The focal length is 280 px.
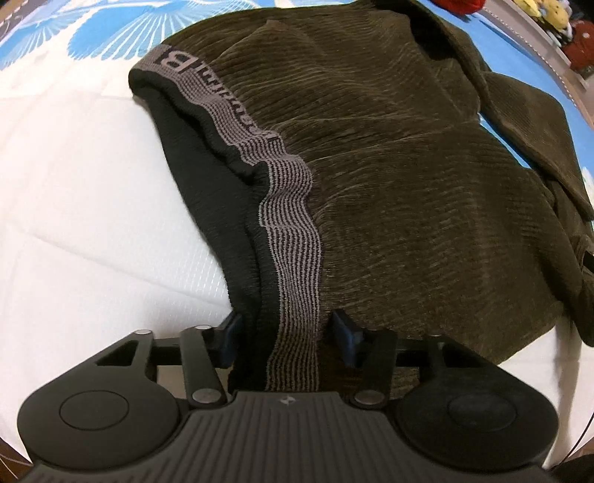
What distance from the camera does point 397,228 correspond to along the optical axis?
18.6cm

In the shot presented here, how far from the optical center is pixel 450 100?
0.792 ft

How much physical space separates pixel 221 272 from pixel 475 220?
206mm

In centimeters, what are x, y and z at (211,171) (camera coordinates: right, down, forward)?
(-5.5, -5.2, 17.5)

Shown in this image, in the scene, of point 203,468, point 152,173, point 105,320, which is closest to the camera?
point 203,468

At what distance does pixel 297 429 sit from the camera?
0.166 ft

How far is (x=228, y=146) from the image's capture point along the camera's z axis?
6.79 inches

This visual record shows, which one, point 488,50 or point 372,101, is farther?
point 488,50

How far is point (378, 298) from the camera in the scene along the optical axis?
17.1 cm

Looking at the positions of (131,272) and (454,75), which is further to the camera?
(454,75)

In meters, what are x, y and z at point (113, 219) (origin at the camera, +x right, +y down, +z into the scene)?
(-0.126, -0.021, 0.163)

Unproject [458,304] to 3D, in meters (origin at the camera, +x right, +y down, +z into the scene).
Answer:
(0.125, 0.041, 0.180)

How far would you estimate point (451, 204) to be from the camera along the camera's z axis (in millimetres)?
196

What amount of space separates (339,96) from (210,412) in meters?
0.233

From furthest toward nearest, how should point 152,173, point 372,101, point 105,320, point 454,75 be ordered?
point 454,75 > point 372,101 > point 152,173 > point 105,320

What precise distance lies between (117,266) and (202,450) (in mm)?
154

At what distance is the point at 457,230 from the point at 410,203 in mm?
47

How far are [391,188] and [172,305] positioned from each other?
0.172 metres

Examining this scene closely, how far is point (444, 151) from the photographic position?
0.211 meters

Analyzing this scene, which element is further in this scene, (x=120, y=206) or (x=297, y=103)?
(x=297, y=103)

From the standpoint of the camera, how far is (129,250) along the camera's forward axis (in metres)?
0.161

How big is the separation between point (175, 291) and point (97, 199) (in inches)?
3.72

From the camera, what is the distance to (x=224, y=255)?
16.2 cm
